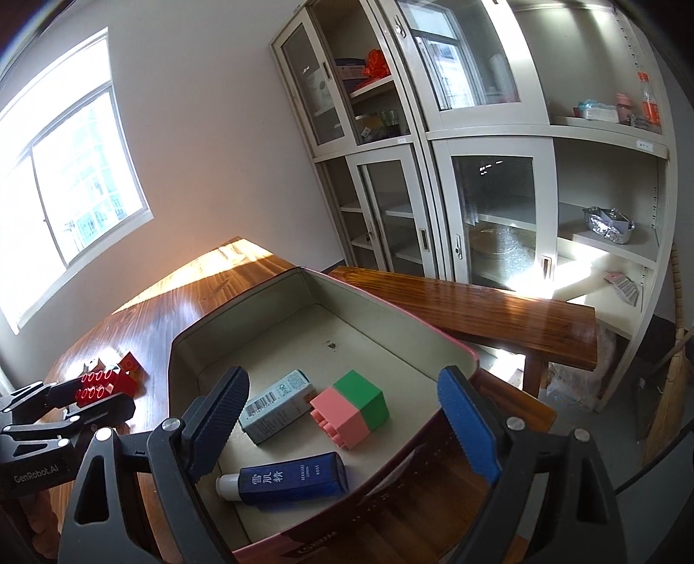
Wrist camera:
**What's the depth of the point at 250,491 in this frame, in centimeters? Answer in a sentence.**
From the viewpoint of this photo, the point at 250,491 is 12.6 centimeters away.

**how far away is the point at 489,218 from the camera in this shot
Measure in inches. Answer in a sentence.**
The depth of the point at 489,218 is 31.5 inches.

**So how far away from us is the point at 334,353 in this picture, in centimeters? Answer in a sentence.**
From where the picture was taken, the point at 334,353 is about 25.1 centimeters away.

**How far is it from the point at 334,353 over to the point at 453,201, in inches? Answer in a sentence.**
The actual distance between the point at 334,353 and the point at 453,201 is close to 32.1 inches.

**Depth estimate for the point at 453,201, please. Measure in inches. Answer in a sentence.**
From the lens, the point at 453,201 is about 33.2 inches away.

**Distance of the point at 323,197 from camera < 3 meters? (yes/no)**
Yes

